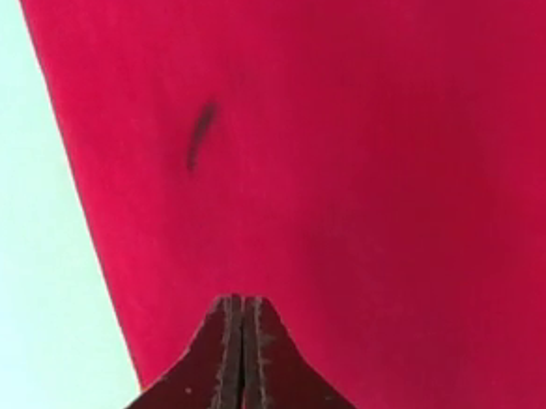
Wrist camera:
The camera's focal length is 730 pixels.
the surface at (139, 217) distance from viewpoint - 22.7 centimetres
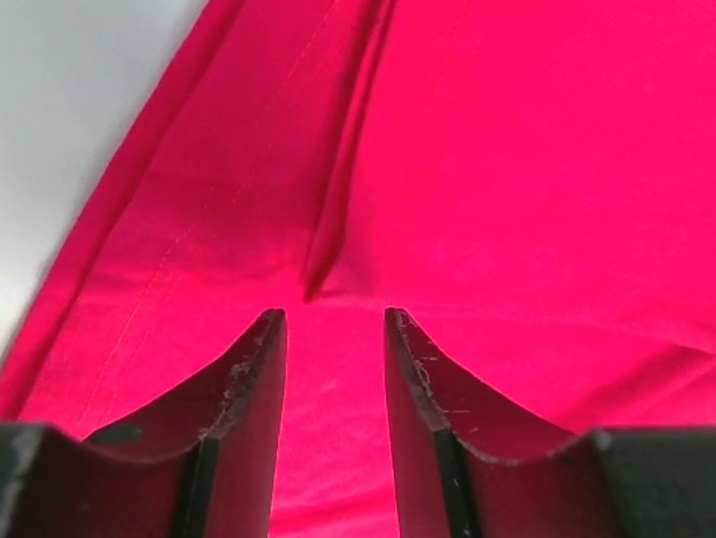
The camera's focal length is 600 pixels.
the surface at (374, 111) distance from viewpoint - 13.6 centimetres
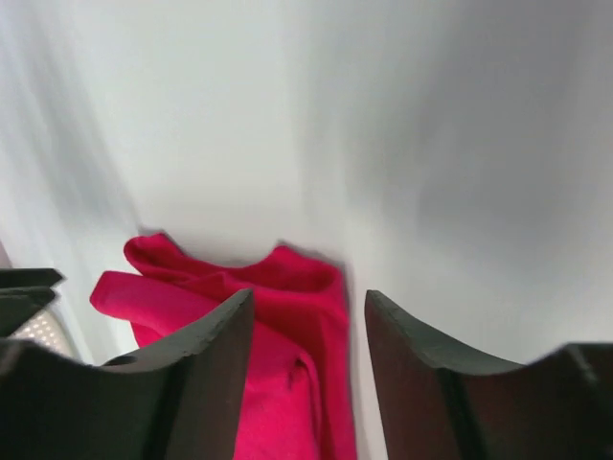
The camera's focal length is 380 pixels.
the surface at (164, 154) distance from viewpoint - 24.7 centimetres
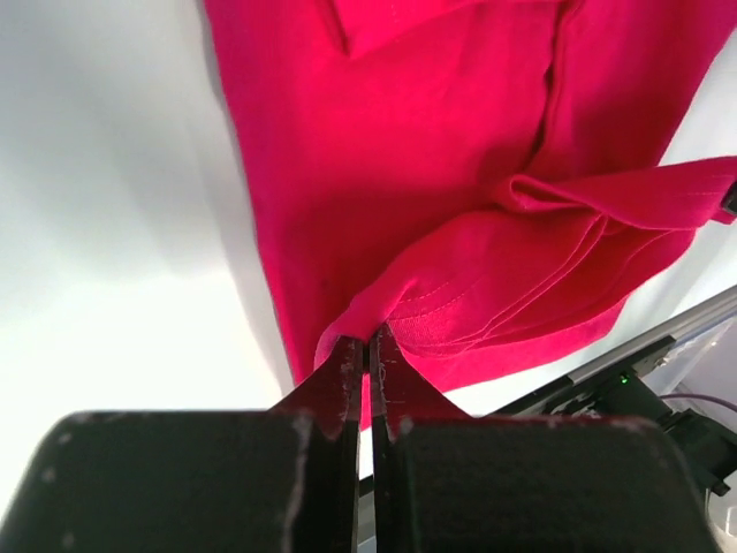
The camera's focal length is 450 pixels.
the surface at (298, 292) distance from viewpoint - 17.6 centimetres
